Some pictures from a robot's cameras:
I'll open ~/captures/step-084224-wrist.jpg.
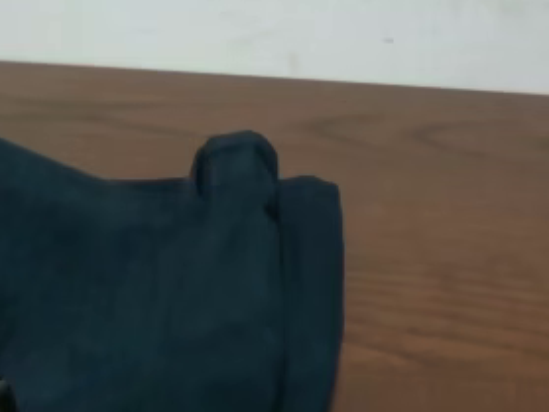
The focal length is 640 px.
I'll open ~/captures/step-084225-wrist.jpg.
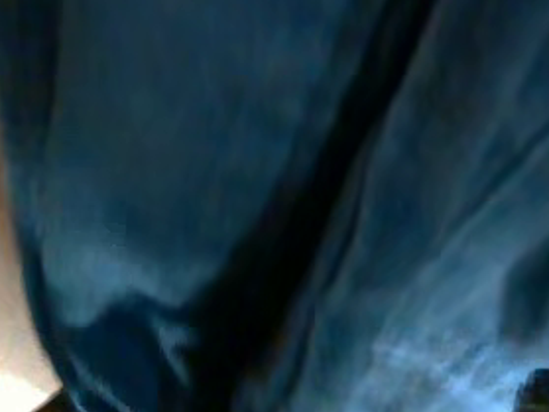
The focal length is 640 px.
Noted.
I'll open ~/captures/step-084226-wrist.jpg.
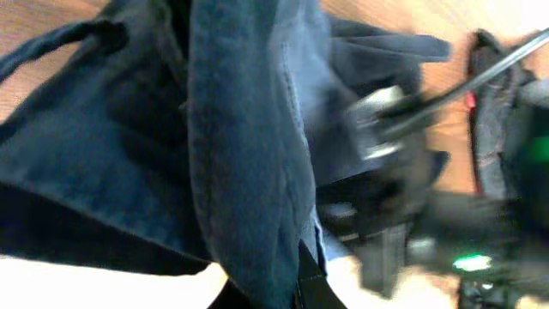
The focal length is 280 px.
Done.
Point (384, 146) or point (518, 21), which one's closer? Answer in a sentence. Point (384, 146) sits closer.
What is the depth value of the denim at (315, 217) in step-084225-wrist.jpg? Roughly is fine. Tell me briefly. Close to 3 inches.
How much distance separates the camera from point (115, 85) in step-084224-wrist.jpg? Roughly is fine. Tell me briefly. Somewhere near 24 inches.
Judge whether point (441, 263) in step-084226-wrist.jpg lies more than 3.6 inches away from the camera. yes
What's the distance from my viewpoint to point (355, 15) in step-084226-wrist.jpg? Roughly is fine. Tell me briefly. Somewhere near 14 inches.
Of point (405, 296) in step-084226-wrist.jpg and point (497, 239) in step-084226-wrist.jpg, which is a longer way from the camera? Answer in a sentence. It's point (405, 296) in step-084226-wrist.jpg.
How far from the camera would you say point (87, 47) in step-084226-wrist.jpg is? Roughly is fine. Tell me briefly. 8 inches or so.
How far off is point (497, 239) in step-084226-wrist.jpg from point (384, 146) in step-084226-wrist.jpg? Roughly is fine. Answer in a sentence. I get 3 inches.
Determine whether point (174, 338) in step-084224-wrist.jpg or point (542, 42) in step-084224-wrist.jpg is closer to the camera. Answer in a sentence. It looks like point (174, 338) in step-084224-wrist.jpg is nearer.
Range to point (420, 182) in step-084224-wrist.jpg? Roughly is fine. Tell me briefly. 18 inches, roughly.
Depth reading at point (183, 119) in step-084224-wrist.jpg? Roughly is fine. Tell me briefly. Approximately 21 inches.
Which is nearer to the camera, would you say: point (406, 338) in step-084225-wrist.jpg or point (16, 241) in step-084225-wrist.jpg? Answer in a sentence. It's point (16, 241) in step-084225-wrist.jpg.
